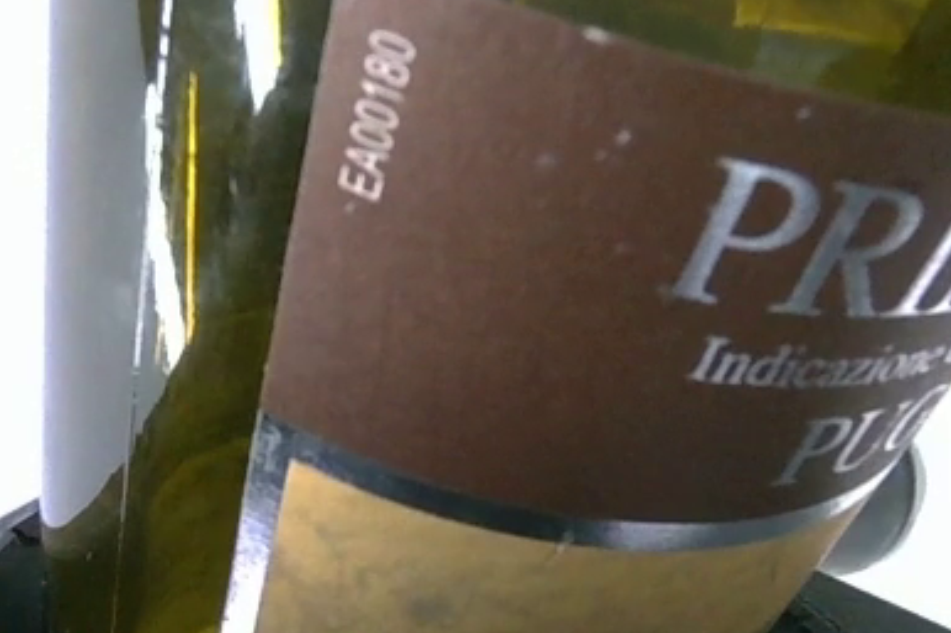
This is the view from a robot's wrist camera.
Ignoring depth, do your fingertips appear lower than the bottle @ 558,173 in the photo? Yes.
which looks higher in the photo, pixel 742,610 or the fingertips The fingertips.
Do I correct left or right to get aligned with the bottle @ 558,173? Right.
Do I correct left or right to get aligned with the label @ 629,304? Right.
